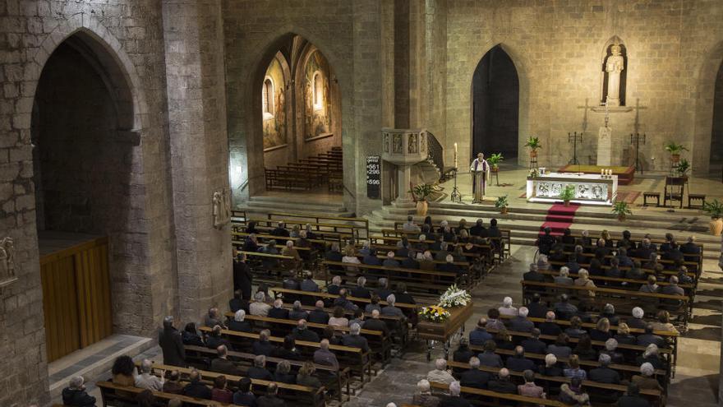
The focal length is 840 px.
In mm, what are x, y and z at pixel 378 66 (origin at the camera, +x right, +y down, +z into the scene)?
(530, -4319, 26312)

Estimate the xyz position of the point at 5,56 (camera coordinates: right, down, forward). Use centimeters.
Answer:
(-563, -232, 1320)

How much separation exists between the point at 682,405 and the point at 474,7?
21.4 meters

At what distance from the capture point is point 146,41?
1639 centimetres

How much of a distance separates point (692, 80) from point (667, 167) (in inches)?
134

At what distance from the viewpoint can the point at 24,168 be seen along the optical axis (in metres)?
13.5

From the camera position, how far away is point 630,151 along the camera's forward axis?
31.7 meters

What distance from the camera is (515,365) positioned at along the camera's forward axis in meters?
13.3

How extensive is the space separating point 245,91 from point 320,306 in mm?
15102

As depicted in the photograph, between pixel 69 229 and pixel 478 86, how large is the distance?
23.9m

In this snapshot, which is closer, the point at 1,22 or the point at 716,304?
the point at 1,22

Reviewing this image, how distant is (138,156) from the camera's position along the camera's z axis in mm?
16500

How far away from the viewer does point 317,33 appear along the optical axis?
27.7 meters

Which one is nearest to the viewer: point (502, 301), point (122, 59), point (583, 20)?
point (122, 59)

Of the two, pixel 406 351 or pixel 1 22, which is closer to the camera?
pixel 1 22

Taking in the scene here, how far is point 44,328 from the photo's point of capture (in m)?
14.8

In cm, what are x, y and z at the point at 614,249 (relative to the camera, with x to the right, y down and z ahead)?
(609, 111, 2009)

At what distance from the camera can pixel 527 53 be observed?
105 ft

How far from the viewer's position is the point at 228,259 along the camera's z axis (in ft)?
59.5

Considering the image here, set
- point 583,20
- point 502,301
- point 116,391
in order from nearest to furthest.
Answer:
point 116,391 < point 502,301 < point 583,20

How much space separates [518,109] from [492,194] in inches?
324

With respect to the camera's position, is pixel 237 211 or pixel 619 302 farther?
pixel 237 211

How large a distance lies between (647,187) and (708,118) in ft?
13.1
